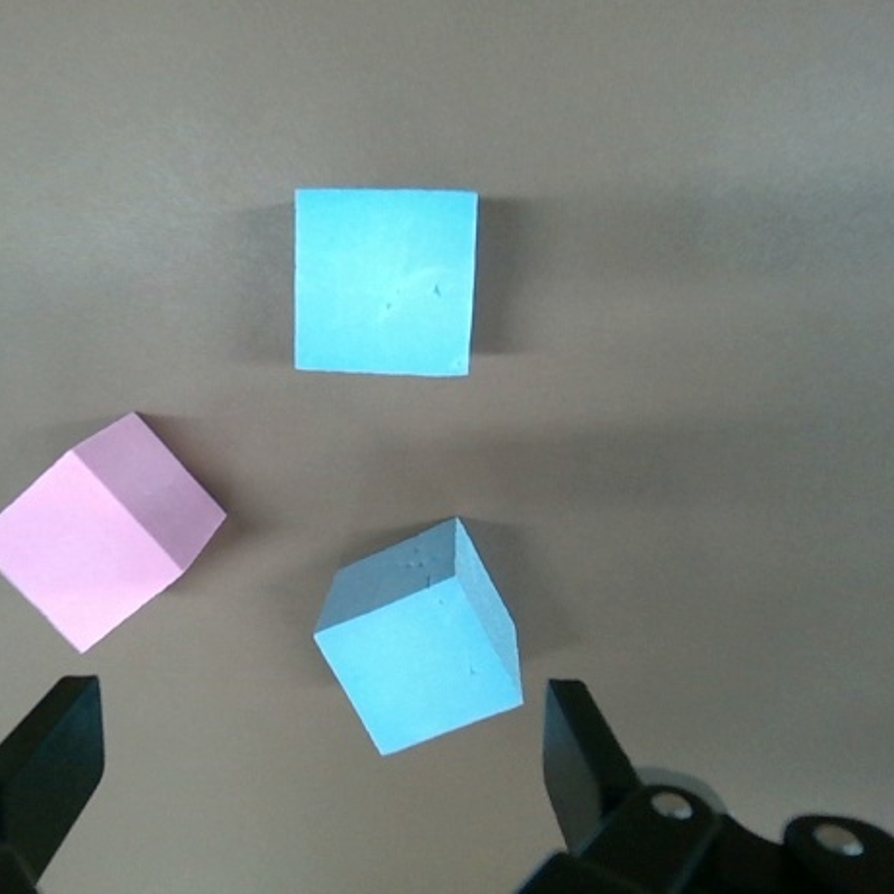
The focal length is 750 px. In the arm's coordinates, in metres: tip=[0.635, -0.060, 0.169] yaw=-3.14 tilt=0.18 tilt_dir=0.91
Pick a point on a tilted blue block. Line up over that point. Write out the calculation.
Tilted blue block: at (418, 637)
Spot straight below the gripper: (388, 490)
Offset right in the image ≈ 0.015 m
Offset up in the image ≈ -0.040 m
Image right, in the arm's axes = (cos(yaw), sin(yaw)) = (cos(-3.14), sin(-3.14)) = (-1.000, -0.002)
Image up, in the arm's axes = (-sin(yaw), cos(yaw)) = (0.002, -1.000)
Move = offset right × image right + offset up × image up = 0.015 × (-1.000, -0.002) + (-0.040) × (0.002, -1.000) = (-0.015, 0.040) m
Target = tip + move = (0.635, -0.060) + (-0.015, 0.040) = (0.620, -0.020) m
Distance to move = √((-0.015)² + 0.040²) = 0.043 m
Lined up to begin with (within 0.02 m)? 0.043 ≥ 0.02, so no
